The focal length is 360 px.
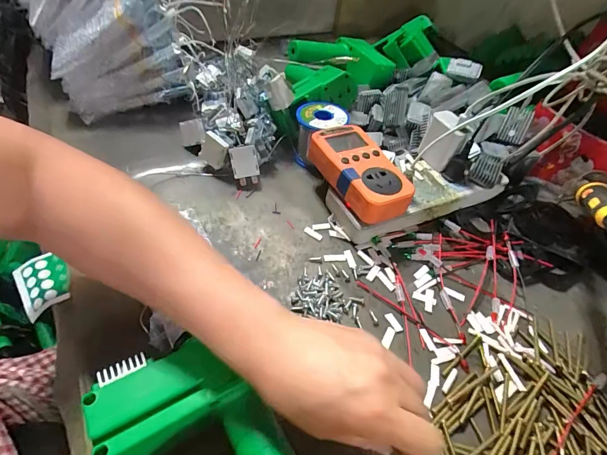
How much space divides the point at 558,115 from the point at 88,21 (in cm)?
57.6

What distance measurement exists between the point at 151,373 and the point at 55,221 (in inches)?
4.63

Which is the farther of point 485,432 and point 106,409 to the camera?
point 485,432

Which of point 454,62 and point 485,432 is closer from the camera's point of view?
point 485,432

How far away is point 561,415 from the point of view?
288 mm

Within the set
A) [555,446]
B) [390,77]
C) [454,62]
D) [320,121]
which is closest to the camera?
[555,446]

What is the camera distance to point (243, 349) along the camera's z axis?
209 mm

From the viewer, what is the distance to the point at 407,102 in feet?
1.692

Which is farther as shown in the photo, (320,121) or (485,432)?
(320,121)

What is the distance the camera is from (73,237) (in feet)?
0.765

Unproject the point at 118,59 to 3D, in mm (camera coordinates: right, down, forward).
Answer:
(-234, -213, 453)

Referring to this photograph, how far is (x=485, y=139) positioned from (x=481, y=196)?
94mm

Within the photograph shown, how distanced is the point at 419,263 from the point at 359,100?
277 mm

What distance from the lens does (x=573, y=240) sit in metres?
0.413

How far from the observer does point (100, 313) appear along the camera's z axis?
11.89 inches

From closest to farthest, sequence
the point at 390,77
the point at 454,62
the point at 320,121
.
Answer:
the point at 320,121 → the point at 454,62 → the point at 390,77

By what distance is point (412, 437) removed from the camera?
19.9 centimetres

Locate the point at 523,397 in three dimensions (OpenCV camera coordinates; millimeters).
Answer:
(183, 142, 299)

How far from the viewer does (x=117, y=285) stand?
9.53 inches

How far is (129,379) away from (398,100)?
468 mm

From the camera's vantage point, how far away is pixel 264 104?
1.508 ft

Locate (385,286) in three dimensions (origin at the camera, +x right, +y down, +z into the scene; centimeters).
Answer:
(8.2, 5.9, 36.1)

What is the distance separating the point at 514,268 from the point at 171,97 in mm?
497
